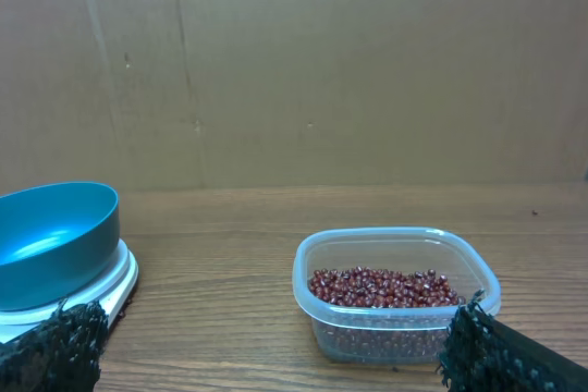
Comparing distances from the fingertips to the teal bowl at x=33, y=240 and to the dark red beans at x=381, y=288, the shorter one belongs to the dark red beans.
From the hand's current position, the white scale at x=109, y=285 is to the left.
The fingertips would come level with the white scale at x=109, y=285 after a forward move of 21.2 centimetres.
